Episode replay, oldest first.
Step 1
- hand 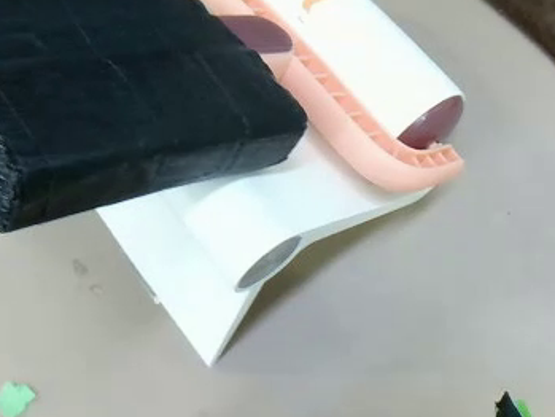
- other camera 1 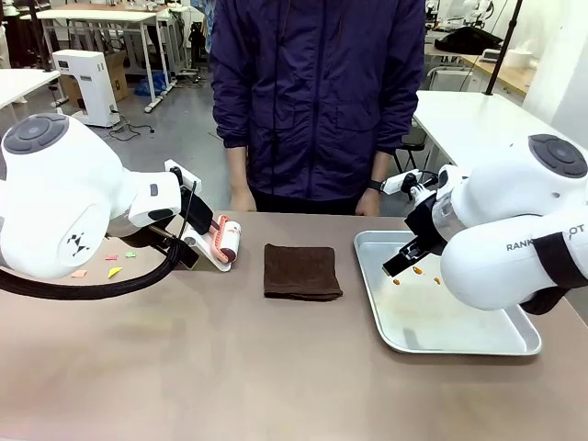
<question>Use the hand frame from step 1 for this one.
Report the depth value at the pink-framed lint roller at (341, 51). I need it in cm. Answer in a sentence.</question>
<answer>It's roughly 19.2 cm from the lens.</answer>
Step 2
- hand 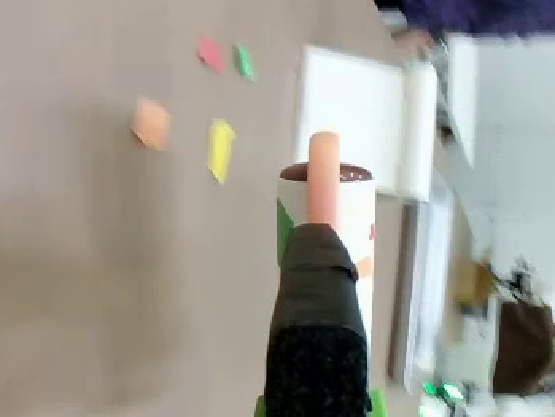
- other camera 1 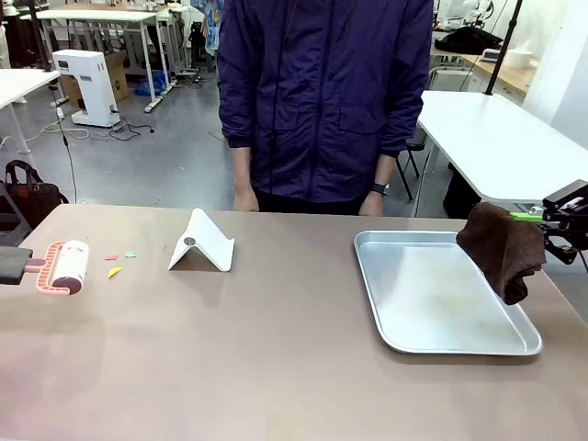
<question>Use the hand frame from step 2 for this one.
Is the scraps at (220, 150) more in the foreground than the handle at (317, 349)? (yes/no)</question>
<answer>No.</answer>
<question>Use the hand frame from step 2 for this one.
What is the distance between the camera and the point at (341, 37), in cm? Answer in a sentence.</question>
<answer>It's roughly 51.9 cm from the lens.</answer>
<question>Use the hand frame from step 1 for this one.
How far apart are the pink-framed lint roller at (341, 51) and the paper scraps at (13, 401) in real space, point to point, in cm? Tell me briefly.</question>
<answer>21.8 cm or so.</answer>
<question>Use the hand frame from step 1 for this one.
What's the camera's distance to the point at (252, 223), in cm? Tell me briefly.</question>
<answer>About 15.1 cm.</answer>
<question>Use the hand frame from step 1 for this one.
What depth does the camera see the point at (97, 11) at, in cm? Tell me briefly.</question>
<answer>Depth: 13.9 cm.</answer>
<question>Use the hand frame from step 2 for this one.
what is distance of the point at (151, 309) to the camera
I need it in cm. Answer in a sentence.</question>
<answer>The depth is 27.8 cm.</answer>
